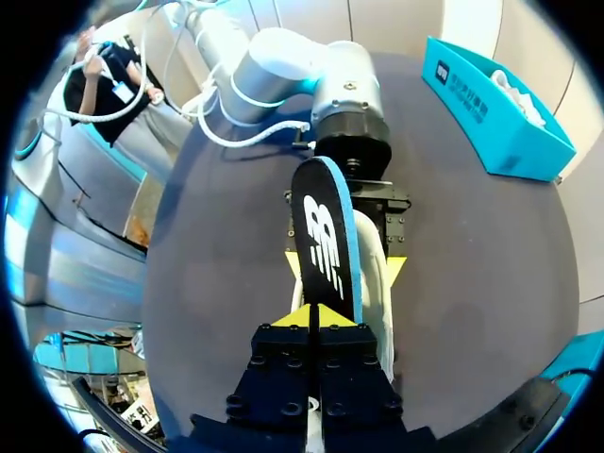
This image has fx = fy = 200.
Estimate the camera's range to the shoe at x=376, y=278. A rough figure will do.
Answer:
Maybe 0.13 m.
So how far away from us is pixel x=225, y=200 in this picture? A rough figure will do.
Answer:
Roughly 0.29 m.
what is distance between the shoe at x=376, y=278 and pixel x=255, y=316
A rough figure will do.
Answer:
It's about 0.16 m.
